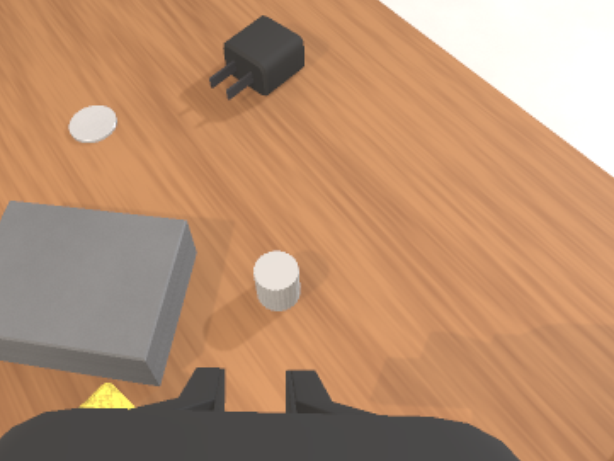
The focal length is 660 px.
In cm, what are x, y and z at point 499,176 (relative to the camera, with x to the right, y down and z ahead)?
(8.6, -2.5, 30.9)

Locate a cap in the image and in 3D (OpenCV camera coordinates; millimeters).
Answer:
[278, 281], at (-12, 20, 261)

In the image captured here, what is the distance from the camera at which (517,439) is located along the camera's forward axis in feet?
0.806

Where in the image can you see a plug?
(261,56)

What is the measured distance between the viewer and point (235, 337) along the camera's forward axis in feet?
0.879

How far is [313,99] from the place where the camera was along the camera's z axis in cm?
33.8

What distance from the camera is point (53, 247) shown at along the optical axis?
26.1 cm

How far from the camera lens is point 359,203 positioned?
0.993ft

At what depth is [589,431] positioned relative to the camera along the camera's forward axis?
0.247 meters

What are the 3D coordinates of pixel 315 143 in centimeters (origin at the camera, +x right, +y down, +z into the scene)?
(0.4, -4.2, 32.2)

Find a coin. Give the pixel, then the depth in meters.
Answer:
(92,125), 0.331 meters

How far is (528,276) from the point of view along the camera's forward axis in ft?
0.921

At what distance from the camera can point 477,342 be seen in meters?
0.266

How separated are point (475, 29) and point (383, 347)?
193 millimetres

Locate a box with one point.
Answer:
[79, 291]
